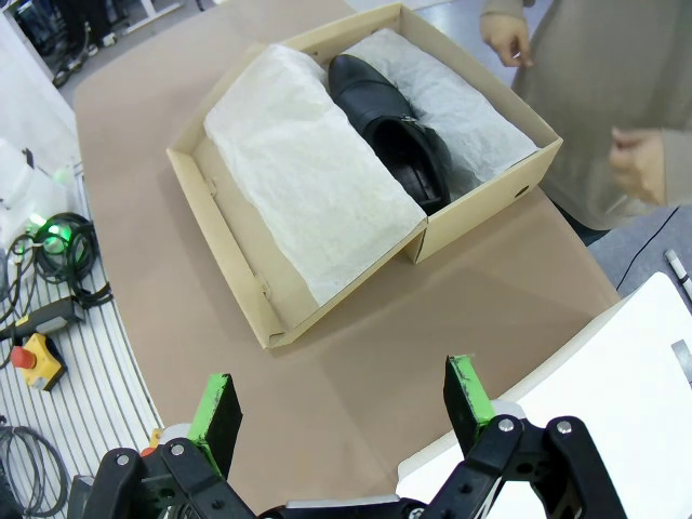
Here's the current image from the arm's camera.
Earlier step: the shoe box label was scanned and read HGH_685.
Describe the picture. A robot gripper with green-tipped fingers faces a table holding an open cardboard box with a black shoe and white paper inside, while a person stands nearby.
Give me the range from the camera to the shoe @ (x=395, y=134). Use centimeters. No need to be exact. 45
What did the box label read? The box label read HGH_685.
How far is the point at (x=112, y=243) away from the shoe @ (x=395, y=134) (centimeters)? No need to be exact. 43
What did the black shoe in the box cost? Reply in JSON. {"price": null, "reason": "can't tell from the photo"}
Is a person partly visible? Yes, at the upper right.
